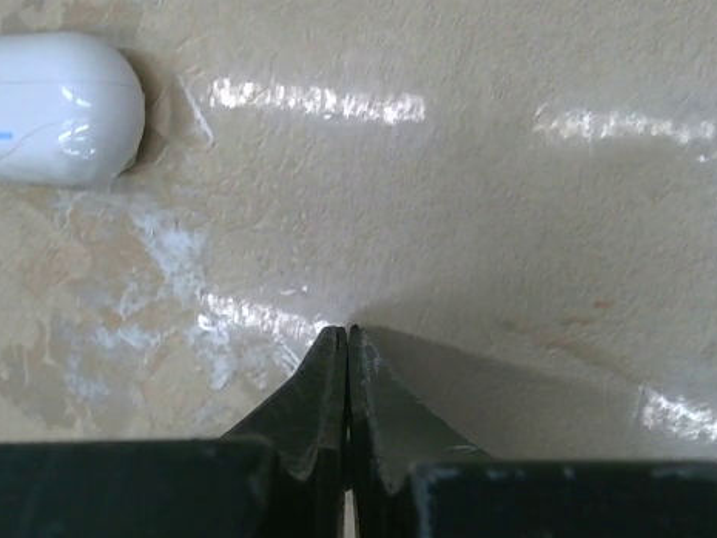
Operator: Is the camera more than 30 centimeters away from point (x=20, y=412)?
Robot: nope
Operator: Tell me how far it is between point (x=582, y=74) and point (x=676, y=427).
Robot: approx. 7.7 centimeters
Operator: Of point (x=608, y=483) and point (x=668, y=406), which is a longer way from the camera?
Robot: point (x=668, y=406)
Operator: Please verify whether the lens is less than 6.3 centimeters from point (x=389, y=335).
Robot: nope
Operator: distance from point (x=668, y=406) to point (x=389, y=335)?
Robot: approx. 6.3 centimeters
Operator: What's the spatial distance between point (x=608, y=483) and point (x=620, y=309)?
Robot: approx. 10.6 centimeters
